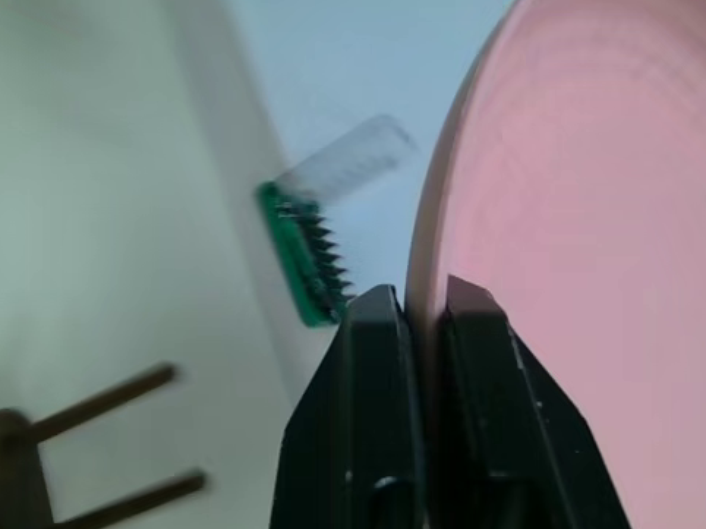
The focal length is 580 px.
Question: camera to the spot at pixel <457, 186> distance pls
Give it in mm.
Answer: 88 mm

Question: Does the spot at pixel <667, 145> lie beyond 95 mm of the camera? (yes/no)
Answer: yes

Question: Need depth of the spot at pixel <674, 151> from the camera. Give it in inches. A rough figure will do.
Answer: 7 in

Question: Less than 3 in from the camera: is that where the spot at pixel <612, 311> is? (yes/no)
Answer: no

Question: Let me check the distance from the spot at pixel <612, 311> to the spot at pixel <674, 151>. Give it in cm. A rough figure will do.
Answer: 6 cm

